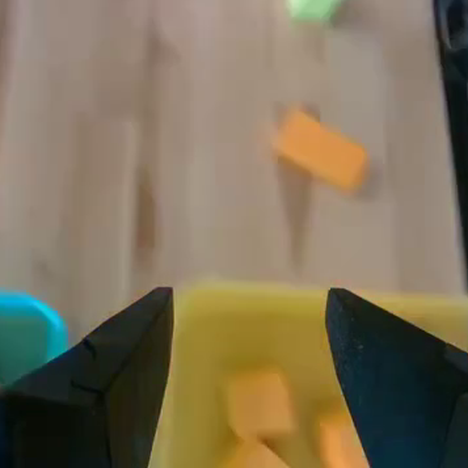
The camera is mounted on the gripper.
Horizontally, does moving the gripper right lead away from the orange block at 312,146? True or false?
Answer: False
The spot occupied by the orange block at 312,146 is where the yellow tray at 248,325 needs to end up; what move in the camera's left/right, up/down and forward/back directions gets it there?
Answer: Right by 1.7in / up by 4.5in / forward by 0.8in
